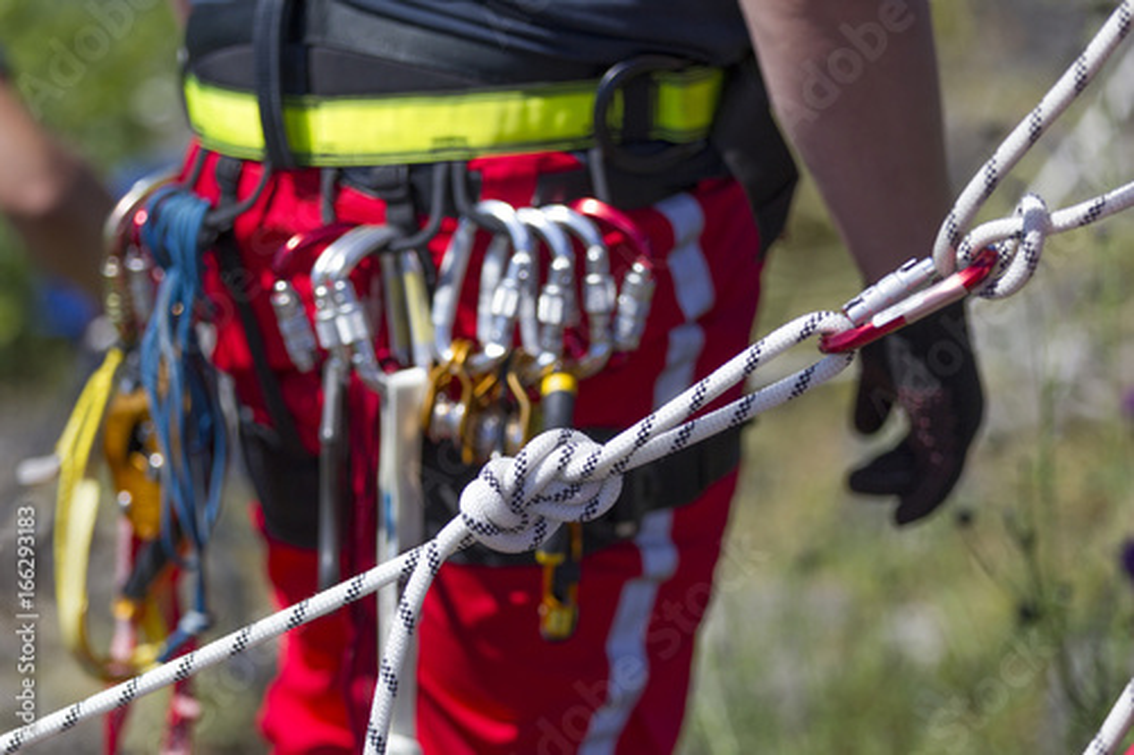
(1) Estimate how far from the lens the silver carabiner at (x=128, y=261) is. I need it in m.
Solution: 1.72 meters
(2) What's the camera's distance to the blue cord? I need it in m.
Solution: 1.70 meters
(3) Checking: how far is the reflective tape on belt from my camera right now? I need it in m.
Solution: 1.56 meters
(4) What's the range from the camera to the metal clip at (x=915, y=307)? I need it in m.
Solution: 1.31 meters
